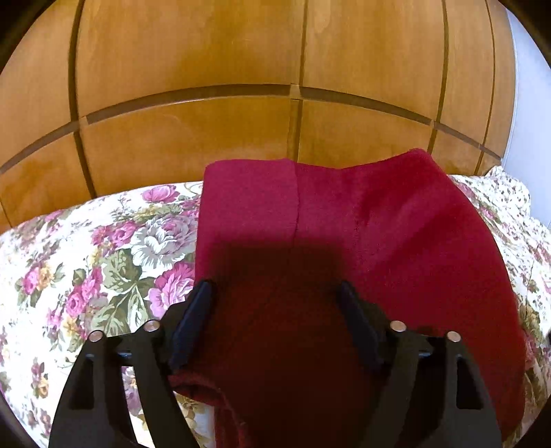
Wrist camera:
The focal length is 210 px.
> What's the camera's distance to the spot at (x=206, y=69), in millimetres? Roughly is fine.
Around 237 millimetres.
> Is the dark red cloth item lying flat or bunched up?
It is bunched up, with raised folds.
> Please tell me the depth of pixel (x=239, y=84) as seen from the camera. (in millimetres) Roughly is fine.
Around 266 millimetres.
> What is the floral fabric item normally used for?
It is normally used for covering a bed or other soft furniture.
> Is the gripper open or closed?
Open, with its fingers apart.
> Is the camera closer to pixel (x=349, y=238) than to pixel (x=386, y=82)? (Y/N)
Y.
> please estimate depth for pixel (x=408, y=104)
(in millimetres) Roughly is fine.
Around 335 millimetres.
